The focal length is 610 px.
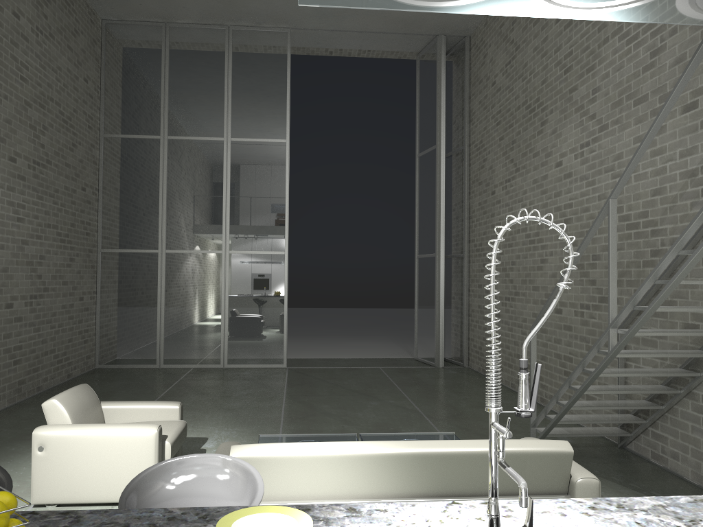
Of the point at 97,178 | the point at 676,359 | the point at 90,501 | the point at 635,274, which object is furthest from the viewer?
the point at 97,178

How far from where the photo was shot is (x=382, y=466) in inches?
123

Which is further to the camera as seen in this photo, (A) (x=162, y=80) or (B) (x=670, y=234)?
(A) (x=162, y=80)

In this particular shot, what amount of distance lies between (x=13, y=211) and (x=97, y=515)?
688cm

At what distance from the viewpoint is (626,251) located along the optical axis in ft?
18.8

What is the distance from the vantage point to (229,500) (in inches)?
80.9

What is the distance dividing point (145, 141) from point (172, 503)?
372 inches

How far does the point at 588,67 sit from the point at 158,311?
7.62 meters

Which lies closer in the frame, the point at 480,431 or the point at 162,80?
the point at 480,431

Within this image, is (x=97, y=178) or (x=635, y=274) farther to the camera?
(x=97, y=178)

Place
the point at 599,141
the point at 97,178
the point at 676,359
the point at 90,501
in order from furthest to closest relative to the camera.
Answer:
the point at 97,178, the point at 599,141, the point at 676,359, the point at 90,501

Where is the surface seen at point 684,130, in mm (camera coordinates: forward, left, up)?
(4904, -2679, 1076)

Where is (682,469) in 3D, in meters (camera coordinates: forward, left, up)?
(4.87, -2.65, -1.65)

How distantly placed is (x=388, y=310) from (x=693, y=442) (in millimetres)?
25792

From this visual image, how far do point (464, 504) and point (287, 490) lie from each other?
1739 millimetres

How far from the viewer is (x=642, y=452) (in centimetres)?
543

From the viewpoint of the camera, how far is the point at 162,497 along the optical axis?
2055mm

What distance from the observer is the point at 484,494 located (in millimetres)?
3227

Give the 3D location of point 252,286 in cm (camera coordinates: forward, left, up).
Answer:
(1062, 172, -40)

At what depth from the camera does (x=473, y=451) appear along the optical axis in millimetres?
3151

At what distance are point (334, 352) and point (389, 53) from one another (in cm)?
620

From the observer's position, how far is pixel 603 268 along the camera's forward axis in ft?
20.3

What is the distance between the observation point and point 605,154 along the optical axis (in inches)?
243
